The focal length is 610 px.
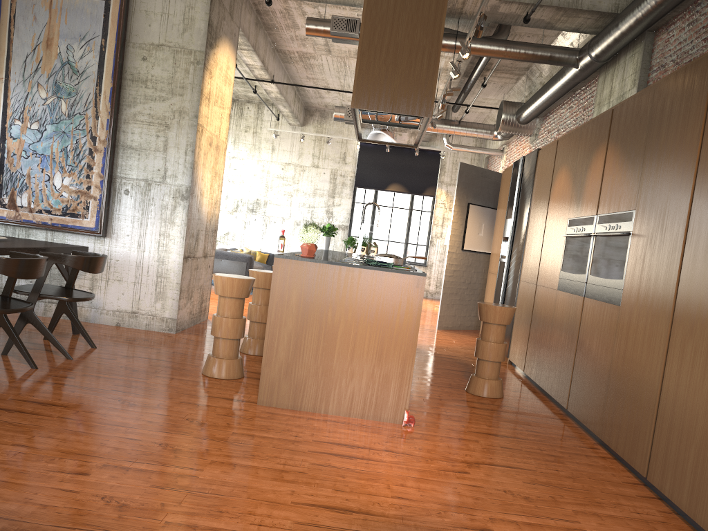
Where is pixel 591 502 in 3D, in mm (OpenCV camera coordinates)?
(1498, 1373, 3865)

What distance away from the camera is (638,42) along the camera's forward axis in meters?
7.48

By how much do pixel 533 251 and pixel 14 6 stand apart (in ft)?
23.5

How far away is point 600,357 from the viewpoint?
17.5 feet

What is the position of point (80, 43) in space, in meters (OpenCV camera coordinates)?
(-3.34, -2.95, 7.48)

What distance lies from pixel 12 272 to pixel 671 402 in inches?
191

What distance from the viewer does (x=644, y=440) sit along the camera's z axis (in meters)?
4.34

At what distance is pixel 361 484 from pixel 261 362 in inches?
127

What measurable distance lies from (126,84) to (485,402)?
5.68 m

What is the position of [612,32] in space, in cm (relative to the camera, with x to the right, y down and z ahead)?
(307, -301, 730)

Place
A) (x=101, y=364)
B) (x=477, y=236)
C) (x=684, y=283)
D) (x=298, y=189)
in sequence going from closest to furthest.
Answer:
(x=684, y=283), (x=101, y=364), (x=477, y=236), (x=298, y=189)

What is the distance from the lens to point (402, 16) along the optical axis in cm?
489

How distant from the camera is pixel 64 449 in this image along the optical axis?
366cm

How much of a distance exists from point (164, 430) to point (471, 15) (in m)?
6.82

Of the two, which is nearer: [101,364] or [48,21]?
[101,364]

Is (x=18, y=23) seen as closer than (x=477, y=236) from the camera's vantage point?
Yes

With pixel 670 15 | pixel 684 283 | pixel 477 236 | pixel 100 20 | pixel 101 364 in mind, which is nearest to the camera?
pixel 684 283

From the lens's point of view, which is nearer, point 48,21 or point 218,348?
point 218,348

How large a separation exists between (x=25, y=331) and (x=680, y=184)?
653 cm

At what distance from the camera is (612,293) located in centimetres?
524

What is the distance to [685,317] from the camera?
3992 millimetres

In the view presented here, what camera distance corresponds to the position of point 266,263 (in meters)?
16.3

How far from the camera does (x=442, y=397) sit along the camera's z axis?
614cm
